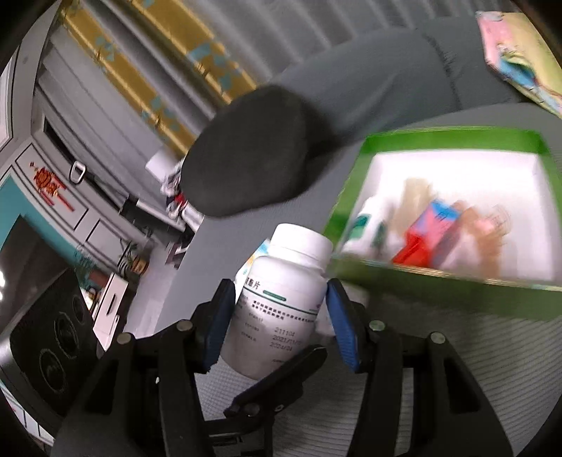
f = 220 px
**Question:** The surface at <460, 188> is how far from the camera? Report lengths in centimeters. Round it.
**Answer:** Approximately 21 centimeters.

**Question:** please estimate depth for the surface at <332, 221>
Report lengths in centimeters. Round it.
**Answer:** Approximately 23 centimeters.

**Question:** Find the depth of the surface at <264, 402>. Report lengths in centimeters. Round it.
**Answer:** Approximately 7 centimeters.

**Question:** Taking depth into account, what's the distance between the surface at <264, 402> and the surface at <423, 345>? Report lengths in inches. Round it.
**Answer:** Approximately 3 inches.

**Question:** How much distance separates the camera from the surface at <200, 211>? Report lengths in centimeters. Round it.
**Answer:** Approximately 54 centimeters.

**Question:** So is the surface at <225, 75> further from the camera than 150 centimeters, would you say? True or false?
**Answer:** False.

